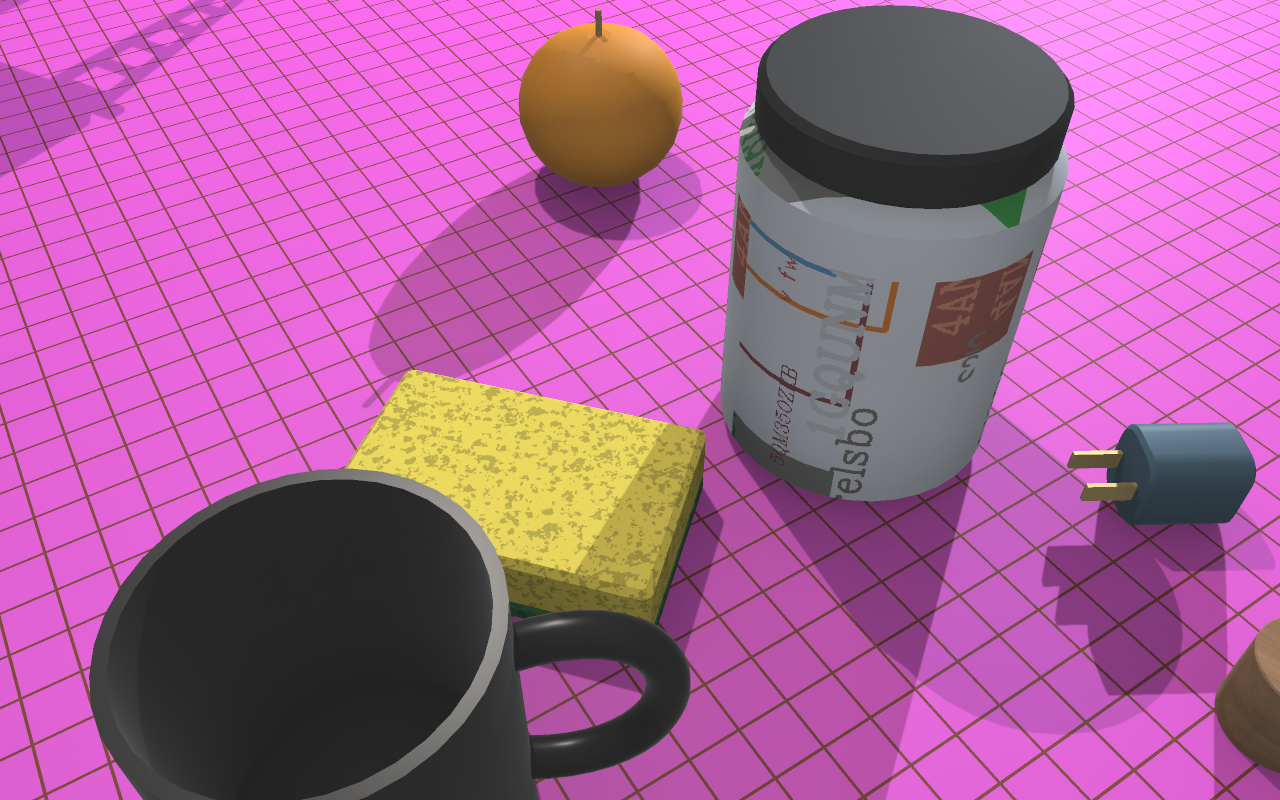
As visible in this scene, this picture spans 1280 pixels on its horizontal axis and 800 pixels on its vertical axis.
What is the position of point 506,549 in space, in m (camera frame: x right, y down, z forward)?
(-0.036, 0.040, 0.291)

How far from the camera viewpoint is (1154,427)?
1.049ft

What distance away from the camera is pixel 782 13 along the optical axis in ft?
1.853

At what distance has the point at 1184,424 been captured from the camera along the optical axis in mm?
322

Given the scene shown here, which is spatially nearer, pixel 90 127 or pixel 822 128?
pixel 822 128

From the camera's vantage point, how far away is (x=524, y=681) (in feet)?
0.959

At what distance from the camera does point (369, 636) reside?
27.3cm

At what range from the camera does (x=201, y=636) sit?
0.236 meters

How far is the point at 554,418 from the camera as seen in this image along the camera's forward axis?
325 mm

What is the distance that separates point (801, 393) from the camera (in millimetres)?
306

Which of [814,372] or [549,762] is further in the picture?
[814,372]

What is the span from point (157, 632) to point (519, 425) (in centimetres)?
12.6

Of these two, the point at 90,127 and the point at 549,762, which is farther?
the point at 90,127

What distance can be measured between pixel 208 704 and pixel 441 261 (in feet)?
0.699

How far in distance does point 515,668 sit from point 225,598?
0.229 ft

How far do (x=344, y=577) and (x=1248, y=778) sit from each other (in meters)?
0.229

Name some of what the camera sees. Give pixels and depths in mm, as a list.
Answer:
- sponge (550, 488): 306 mm
- charger (1173, 473): 310 mm

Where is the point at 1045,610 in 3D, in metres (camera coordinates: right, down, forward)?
(0.115, 0.060, 0.308)
